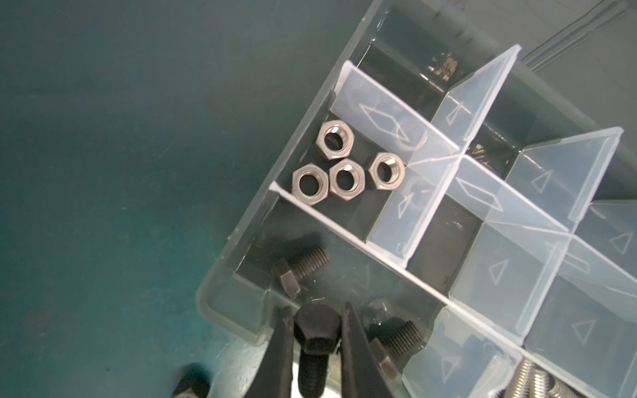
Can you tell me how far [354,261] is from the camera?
0.537 ft

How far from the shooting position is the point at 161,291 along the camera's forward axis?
150mm

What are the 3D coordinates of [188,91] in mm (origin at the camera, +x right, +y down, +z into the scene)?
(-88, -68, 153)

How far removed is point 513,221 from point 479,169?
5.5 cm

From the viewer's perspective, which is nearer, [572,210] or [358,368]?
[358,368]

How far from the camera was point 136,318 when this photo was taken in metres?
0.148

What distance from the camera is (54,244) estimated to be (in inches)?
5.61

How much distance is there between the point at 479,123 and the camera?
11.9cm

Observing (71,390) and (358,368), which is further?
(71,390)

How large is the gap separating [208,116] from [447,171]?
5.97 inches

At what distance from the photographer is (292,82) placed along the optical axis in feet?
0.530

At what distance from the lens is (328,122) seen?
0.516 ft

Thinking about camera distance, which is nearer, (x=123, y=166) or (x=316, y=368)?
(x=316, y=368)

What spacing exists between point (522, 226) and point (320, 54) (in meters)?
0.173

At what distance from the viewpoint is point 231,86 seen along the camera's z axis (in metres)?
0.157

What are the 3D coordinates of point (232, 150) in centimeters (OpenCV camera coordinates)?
(-5.9, -3.2, 15.6)

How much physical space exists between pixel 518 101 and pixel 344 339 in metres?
0.174

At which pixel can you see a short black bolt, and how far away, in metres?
[315,334], 0.078 metres
